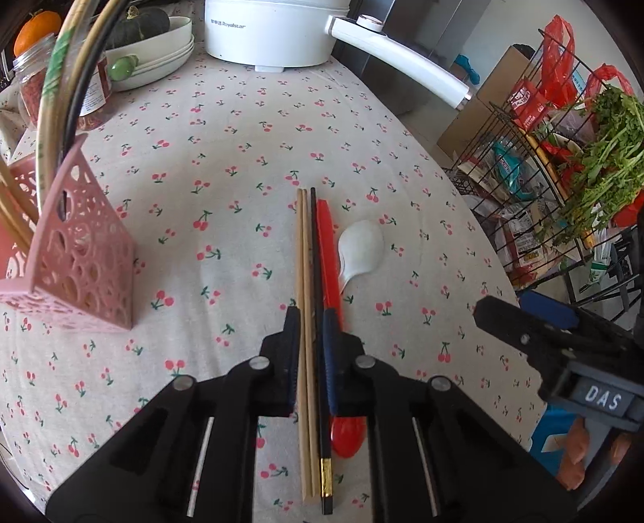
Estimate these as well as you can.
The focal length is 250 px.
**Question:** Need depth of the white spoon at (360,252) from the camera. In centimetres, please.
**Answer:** 17.7 cm

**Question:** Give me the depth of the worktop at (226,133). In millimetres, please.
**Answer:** 215 mm

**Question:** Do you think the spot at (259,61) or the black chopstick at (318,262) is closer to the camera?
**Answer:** the black chopstick at (318,262)

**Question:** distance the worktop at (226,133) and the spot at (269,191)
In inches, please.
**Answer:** 3.4 in

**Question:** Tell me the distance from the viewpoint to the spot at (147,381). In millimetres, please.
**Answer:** 114 mm

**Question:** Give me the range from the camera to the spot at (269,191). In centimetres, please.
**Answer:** 19.7 cm

